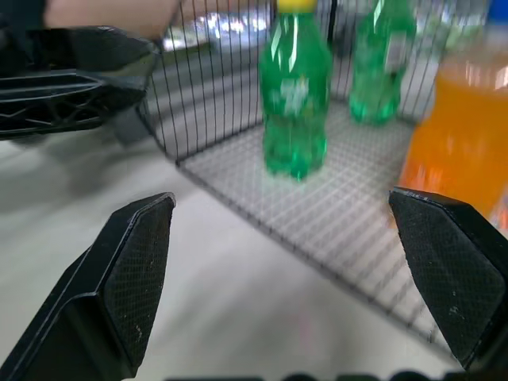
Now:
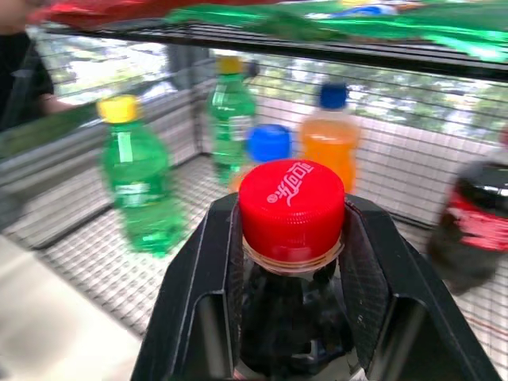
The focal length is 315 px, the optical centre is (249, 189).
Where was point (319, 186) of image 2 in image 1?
moved
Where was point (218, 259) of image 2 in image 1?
on the gripper
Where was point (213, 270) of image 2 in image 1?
on the gripper
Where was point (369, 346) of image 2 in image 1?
on the gripper
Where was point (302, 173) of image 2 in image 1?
moved
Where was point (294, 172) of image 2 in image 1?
moved
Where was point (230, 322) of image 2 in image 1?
on the gripper
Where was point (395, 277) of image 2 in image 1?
on the gripper
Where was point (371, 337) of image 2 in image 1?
on the gripper
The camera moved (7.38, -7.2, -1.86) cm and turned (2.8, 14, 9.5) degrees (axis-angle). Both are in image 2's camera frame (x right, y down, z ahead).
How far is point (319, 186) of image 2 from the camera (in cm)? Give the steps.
Same point in image 1: it moved, so can't triangulate
Estimated depth ~ 8.4 cm
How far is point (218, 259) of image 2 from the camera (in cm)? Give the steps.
Same point in image 1: it moves with the camera, so can't triangulate
Estimated depth ~ 6.5 cm
